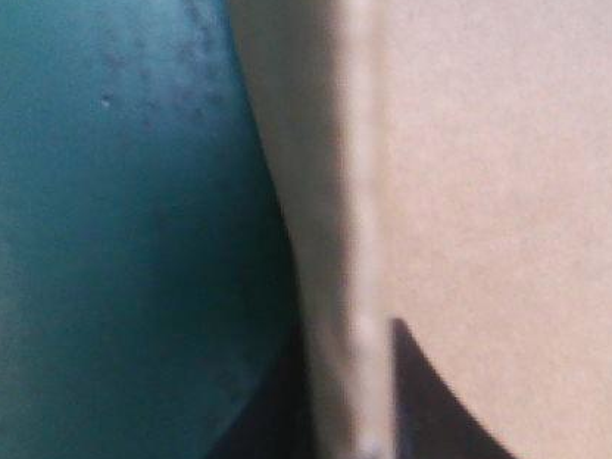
How much more distant than the spot at 442,442 is the spot at 325,83?
85mm.
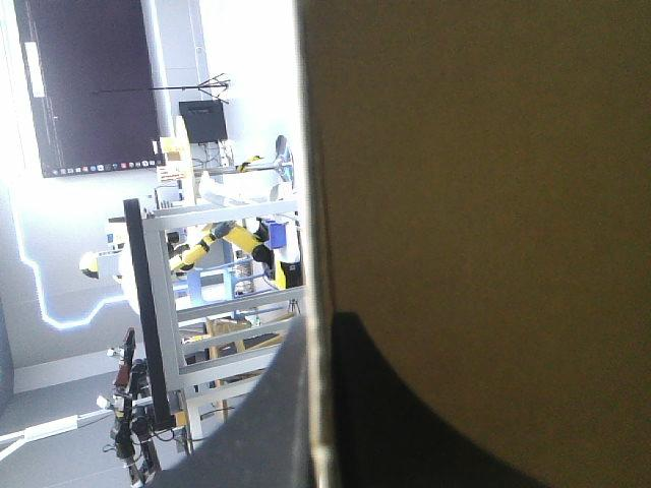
How much more distant than the spot at 107,463 is the spot at 83,45?
1609mm.
